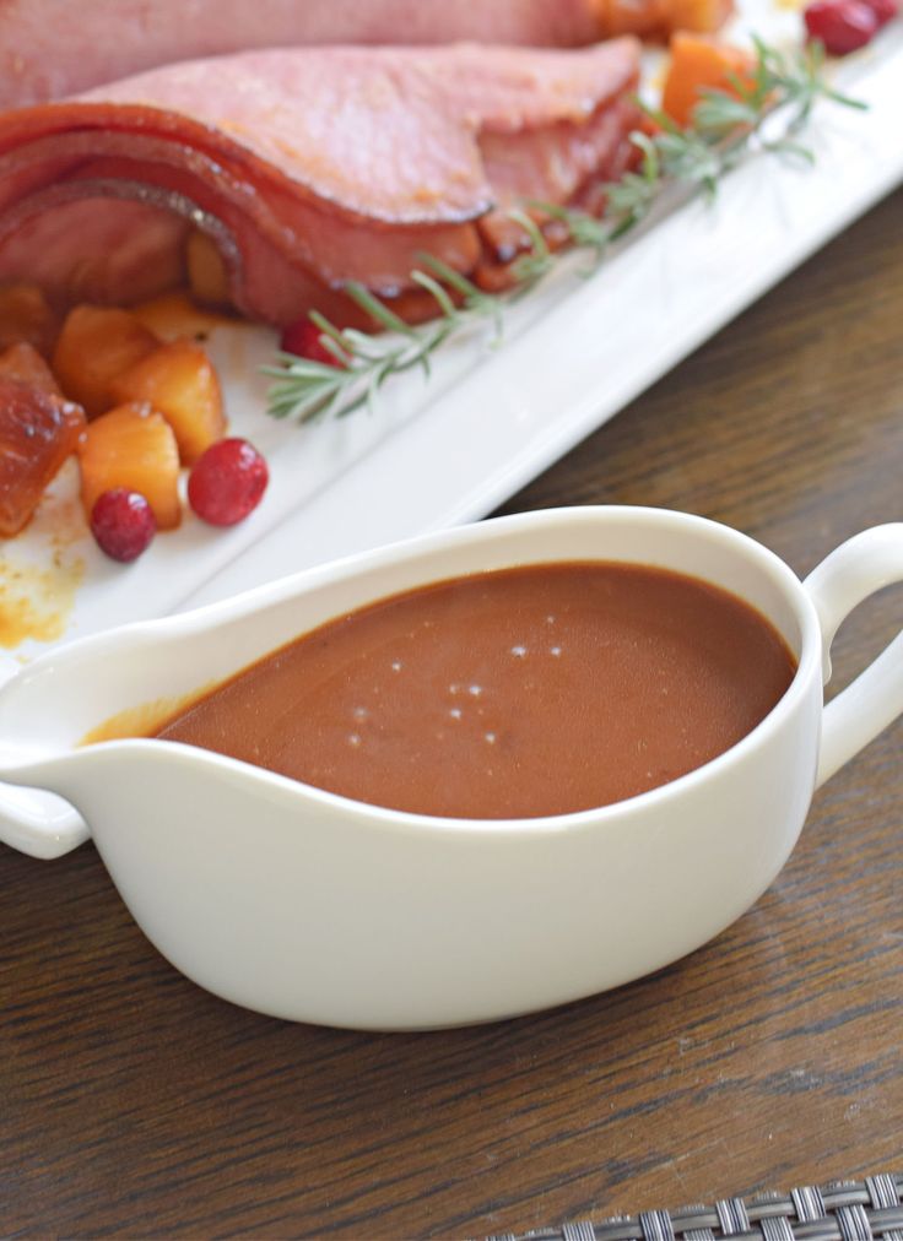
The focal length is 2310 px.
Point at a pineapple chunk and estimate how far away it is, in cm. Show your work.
Location: (131, 460)
Edges: (97, 418), (180, 520)
Span in the image = √((180 − 97)² + (520 − 418)²) = 132 px
Real span ≈ 2.6 cm
Depth = focal length × real span / span in the image = 2310 × 2.6 / 132 = 45.5 cm
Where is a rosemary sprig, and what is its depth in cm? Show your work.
Location: (583, 232)
Edges: (270, 411), (821, 69)
Span in the image = √((821 − 270)² + (411 − 69)²) = 649 px
Real span ≈ 14.5 cm
Depth = focal length × real span / span in the image = 2310 × 14.5 / 649 = 51.6 cm
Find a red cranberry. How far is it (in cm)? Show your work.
Location: (227, 482)
Edges: (204, 520), (249, 444)
Span in the image = √((249 − 204)² + (520 − 444)²) = 88 px
Real span ≈ 1.7 cm
Depth = focal length × real span / span in the image = 2310 × 1.7 / 88 = 44.6 cm
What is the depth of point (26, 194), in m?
0.480
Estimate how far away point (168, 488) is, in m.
0.449
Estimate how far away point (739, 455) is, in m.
0.473
